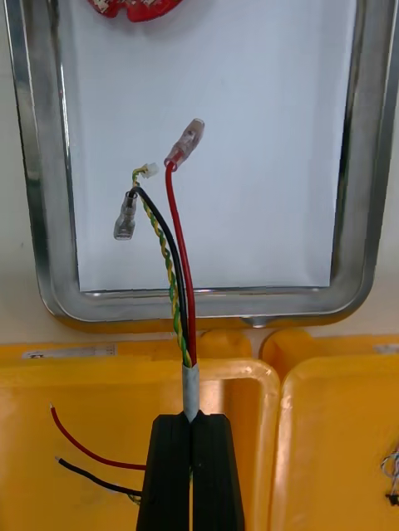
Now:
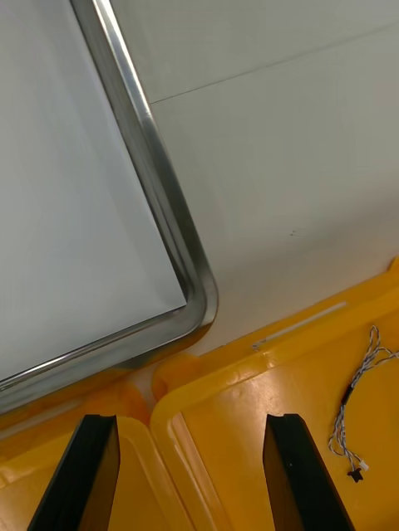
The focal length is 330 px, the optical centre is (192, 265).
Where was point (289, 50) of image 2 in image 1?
out of view
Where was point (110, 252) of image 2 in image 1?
[286, 212]
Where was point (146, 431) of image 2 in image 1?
[279, 383]
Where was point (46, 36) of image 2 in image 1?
out of view
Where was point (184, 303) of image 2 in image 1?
[327, 284]
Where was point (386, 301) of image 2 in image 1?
out of view
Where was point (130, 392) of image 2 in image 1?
[245, 343]
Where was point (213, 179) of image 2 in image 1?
out of view
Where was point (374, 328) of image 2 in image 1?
out of view
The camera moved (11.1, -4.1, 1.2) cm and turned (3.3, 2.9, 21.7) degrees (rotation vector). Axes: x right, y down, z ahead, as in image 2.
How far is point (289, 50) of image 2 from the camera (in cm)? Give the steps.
Same point in image 1: out of view, so can't triangulate
Depth ≈ 27.2 cm
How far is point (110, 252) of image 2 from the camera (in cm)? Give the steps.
Same point in image 1: (286, 212)
Lens distortion: small
With the camera's turn undone = (286, 212) rotated by (-3.3, -2.9, -21.7) degrees = (246, 204)
Parallax in x = 246 - 110 = 136 px
Pixels from centre = 246 - 192 = 54 px
Depth = (focal length * move right - pixels from centre * move ahead) / parallax = (330 * 11.1 - 54 * 1.2) / 136 = (3663 - 64.8) / 136 = 3598.2 / 136 = 26.5 cm
